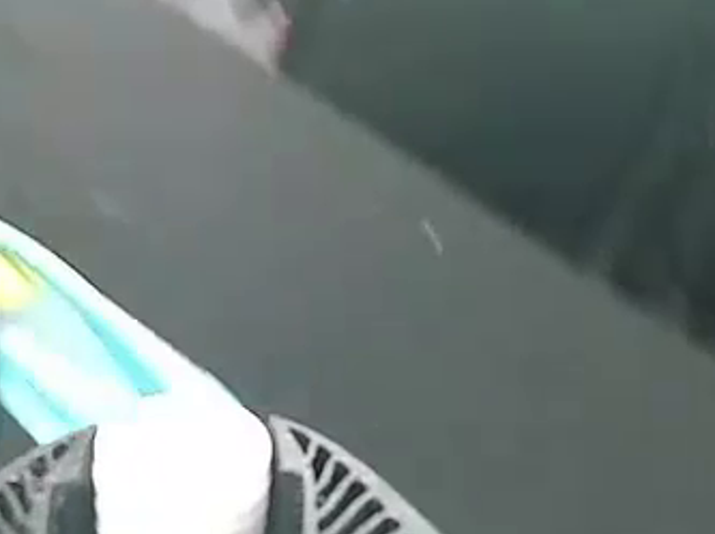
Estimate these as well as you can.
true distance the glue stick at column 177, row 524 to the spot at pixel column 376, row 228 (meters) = 0.433
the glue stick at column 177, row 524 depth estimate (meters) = 0.106
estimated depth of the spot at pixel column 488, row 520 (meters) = 0.410
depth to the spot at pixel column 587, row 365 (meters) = 0.491
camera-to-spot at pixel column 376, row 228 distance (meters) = 0.535
